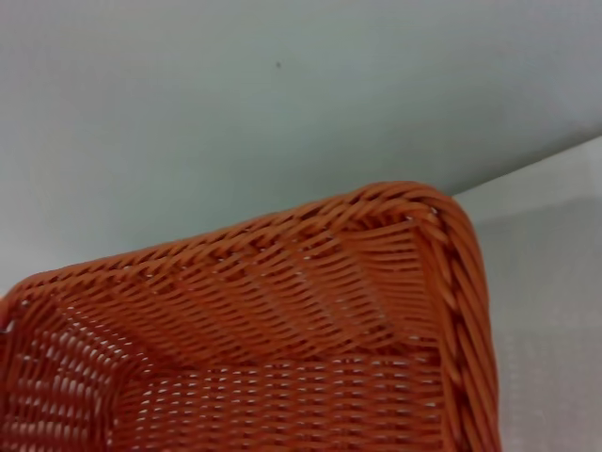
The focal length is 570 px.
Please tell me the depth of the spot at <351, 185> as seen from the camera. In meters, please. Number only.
0.412
